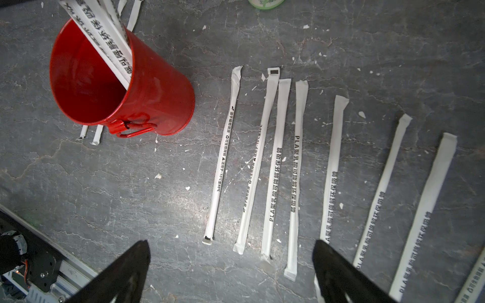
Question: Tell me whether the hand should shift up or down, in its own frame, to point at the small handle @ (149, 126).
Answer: up

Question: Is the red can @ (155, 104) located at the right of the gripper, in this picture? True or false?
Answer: False.

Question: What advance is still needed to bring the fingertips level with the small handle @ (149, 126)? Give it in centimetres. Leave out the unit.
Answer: 10.4

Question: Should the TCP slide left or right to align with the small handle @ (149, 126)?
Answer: left

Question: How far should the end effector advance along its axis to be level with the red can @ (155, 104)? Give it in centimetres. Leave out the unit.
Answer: 11.3

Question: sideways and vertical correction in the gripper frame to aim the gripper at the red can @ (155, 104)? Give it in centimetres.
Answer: left 8.1, up 5.0

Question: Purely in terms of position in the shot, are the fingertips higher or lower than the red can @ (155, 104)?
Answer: Lower.

